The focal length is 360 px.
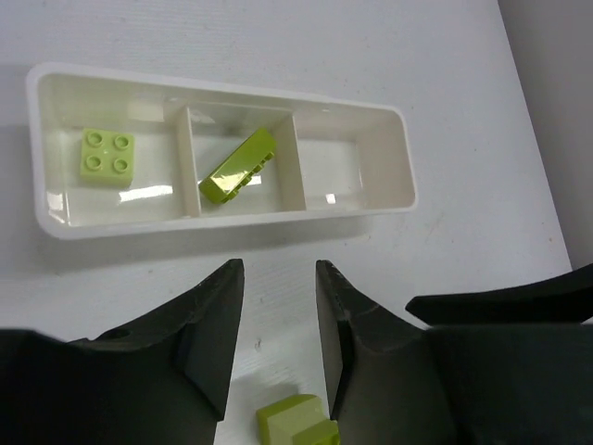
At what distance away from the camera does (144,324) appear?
82mm

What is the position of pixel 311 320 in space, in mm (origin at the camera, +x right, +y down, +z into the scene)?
(12, 83, 324)

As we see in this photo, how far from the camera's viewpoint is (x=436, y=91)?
468mm

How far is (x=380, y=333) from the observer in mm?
75

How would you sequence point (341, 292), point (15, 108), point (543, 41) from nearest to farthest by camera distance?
point (341, 292)
point (15, 108)
point (543, 41)

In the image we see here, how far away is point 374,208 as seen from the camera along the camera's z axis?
0.366m

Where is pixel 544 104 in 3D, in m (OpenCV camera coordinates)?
(0.411, -0.206, 0.598)

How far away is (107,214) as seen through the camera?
249 millimetres

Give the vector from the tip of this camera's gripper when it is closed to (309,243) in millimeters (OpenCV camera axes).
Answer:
(16, -2, 185)

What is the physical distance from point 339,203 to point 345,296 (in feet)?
0.853

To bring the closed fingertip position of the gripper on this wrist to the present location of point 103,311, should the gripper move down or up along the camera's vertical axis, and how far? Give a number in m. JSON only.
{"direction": "down", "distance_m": 0.040}

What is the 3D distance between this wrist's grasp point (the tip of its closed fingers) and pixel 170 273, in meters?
0.150

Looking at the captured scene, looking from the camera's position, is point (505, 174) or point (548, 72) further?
point (548, 72)

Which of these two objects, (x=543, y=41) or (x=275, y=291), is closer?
(x=275, y=291)

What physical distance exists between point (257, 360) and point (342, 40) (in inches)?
13.30

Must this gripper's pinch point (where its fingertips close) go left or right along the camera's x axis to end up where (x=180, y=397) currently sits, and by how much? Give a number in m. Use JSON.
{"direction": "left", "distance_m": 0.017}

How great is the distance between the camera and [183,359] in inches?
2.79

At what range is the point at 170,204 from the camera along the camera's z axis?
27.2 cm

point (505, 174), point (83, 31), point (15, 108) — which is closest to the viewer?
point (15, 108)

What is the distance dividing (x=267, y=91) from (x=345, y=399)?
0.230 m

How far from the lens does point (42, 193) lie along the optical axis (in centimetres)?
18.3

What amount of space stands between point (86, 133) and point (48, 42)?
0.079 m

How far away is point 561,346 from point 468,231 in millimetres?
466

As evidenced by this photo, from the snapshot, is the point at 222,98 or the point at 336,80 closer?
the point at 222,98

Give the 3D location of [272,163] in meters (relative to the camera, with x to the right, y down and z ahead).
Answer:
(-0.023, -0.057, 0.321)

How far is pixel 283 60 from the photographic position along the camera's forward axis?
13.75 inches

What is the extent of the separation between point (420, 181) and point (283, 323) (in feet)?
0.779
